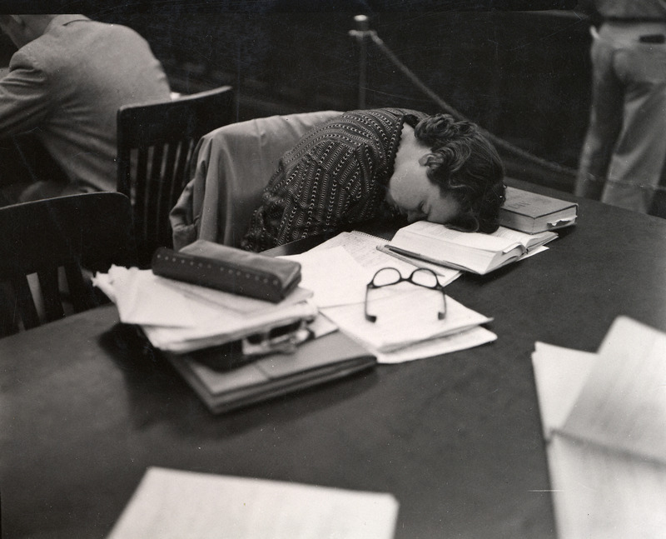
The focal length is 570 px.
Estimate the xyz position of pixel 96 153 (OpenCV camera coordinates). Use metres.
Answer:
(-0.84, -0.41, 2.01)

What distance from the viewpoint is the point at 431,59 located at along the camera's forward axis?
3.37 meters

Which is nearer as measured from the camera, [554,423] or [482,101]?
[554,423]

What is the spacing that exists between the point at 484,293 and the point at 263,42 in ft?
6.11

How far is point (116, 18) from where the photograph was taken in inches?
33.5

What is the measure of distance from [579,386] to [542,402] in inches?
3.9

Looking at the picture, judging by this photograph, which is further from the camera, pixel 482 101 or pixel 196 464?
pixel 482 101

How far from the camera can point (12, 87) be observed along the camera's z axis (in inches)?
66.8

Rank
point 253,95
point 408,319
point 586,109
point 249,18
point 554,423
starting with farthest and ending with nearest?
point 253,95
point 586,109
point 249,18
point 408,319
point 554,423

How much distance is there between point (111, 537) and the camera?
60cm

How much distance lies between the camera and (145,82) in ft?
6.70

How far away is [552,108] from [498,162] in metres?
2.54

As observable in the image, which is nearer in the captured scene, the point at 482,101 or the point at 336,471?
the point at 336,471

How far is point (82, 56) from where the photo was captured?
6.04 feet

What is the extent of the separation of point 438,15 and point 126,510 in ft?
9.93

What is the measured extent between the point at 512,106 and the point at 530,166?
41cm

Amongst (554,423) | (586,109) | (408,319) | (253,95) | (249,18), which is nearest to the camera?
(554,423)

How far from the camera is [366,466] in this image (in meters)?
0.71

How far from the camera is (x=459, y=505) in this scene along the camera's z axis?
67 cm

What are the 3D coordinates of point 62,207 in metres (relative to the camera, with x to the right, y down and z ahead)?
(-0.51, -0.12, 1.06)

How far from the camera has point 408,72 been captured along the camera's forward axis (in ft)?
9.51

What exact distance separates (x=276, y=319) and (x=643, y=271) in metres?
0.93

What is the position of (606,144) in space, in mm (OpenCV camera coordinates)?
(1420, -648, 2939)
